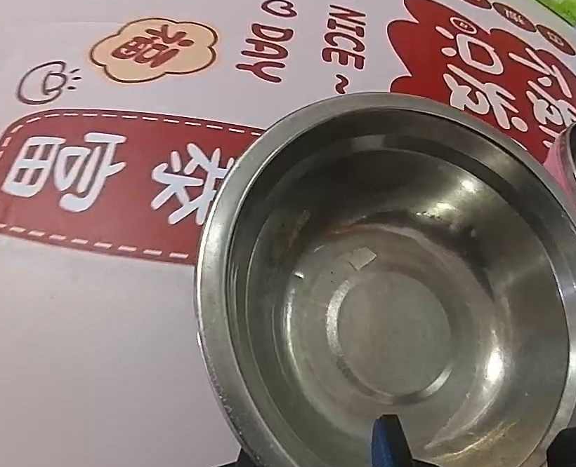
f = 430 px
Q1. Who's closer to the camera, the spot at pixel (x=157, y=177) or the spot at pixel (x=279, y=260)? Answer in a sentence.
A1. That would be the spot at pixel (x=279, y=260).

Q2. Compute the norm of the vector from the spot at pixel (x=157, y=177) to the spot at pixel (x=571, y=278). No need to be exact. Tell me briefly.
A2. Best guess: 21 centimeters.

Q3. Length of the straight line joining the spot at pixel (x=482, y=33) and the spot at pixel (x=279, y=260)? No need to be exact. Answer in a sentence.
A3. The distance is about 39 centimeters.

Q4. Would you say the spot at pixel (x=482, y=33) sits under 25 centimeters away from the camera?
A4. nope

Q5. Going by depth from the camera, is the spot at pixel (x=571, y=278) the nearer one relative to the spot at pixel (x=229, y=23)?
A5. yep

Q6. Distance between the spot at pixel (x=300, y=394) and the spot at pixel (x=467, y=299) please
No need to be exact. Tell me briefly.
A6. Around 8 centimeters, point to point.

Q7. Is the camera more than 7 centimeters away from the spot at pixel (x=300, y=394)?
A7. yep

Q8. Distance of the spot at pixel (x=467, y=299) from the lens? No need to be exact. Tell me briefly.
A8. Approximately 17 centimeters.

